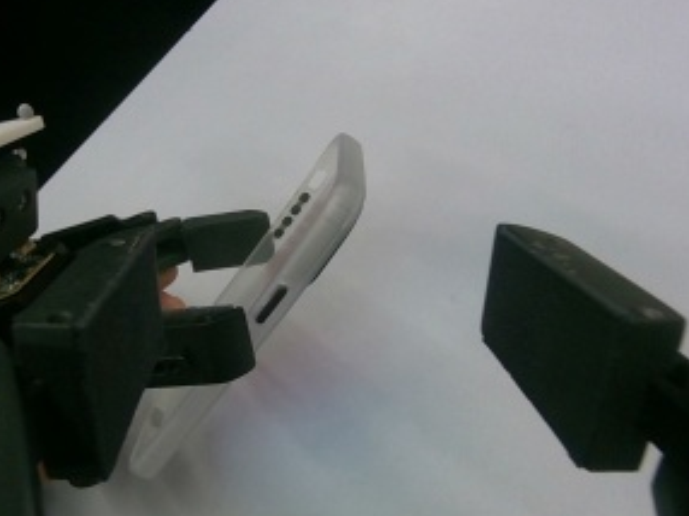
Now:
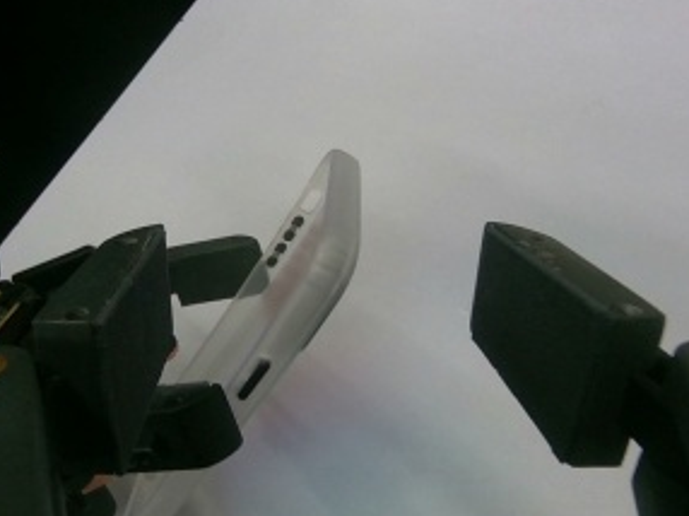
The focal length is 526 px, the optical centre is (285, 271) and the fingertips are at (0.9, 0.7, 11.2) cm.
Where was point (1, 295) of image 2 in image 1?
[36, 247]
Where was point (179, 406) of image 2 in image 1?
[207, 322]
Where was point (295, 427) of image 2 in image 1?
[284, 392]
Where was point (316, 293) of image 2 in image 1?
[321, 241]
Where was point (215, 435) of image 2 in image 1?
[236, 351]
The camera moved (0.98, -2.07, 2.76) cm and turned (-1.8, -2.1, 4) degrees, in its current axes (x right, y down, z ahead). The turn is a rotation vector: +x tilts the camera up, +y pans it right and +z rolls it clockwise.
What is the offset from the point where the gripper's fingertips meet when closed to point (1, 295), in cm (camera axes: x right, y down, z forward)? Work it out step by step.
Match in image 1: (36, 247)
Lens distortion: small
Corrected for the turn = (36, 247) rotated by (1.8, 2.1, -4) degrees = (57, 247)
Parallax in x = 57 - 1 = 56 px
Pixels from centre = 57 - 285 = -228 px
Depth = (focal length * move right - pixels from centre * move ahead) / parallax = (526 * 0.98 - (-228) * 2.76) / 56 = (515.48 - (-629.28)) / 56 = 1144.76 / 56 = 20.4 cm
Right of the camera = (x - centre x) * depth / focal length = (1 - 285) * 20.4 / 526 = -11.0 cm
Down from the camera = (y - centre y) * depth / focal length = (295 - 271) * 20.4 / 526 = 0.9 cm
From the fingertips = (right, down, depth) - fingertips = (-11.0, 0.9, 20.4) - (0.9, 0.7, 11.2) = (-11.9, 0.2, 9.2) cm
Between the fingers? no
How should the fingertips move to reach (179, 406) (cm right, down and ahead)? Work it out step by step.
Match in image 1: (207, 322)
Lens distortion: small
Corrected for the turn = (207, 322) rotated by (1.8, 2.1, -4) degrees = (230, 310)
Parallax in y = 310 - 406 = -96 px
Pixels from centre = 310 - 271 = 39 px
Depth = (focal length * move down - pixels from centre * move ahead) / parallax = (526 * (-2.07) - 39 * 2.76) / (-96) = (-1088.82 - 107.64) / (-96) = -1196.46 / (-96) = 12.5 cm
Right of the camera = (x - centre x) * depth / focal length = (179 - 285) * 12.5 / 526 = -2.5 cm
Down from the camera = (y - centre y) * depth / focal length = (406 - 271) * 12.5 / 526 = 3.2 cm
From the fingertips = (right, down, depth) - fingertips = (-2.5, 3.2, 12.5) - (0.9, 0.7, 11.2) = (-3.4, 2.5, 1.3) cm
Between the fingers? no
